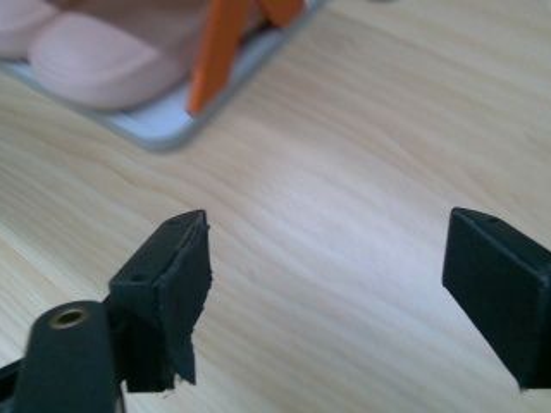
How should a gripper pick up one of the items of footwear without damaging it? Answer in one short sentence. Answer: Grip it gently by an edge and lift it slowly so the soft material isn't crushed.
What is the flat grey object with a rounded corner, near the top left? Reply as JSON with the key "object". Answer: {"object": "tray"}
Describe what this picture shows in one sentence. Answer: A gripper's two dark jaws are open above a light wood-grain surface, with pale pink slippers and an orange object on a grey tray at the top left.
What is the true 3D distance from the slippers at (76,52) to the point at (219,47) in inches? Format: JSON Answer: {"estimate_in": 3.5}
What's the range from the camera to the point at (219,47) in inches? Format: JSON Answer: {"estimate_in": 9.1}
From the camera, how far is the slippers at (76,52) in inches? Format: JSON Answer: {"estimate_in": 9.2}
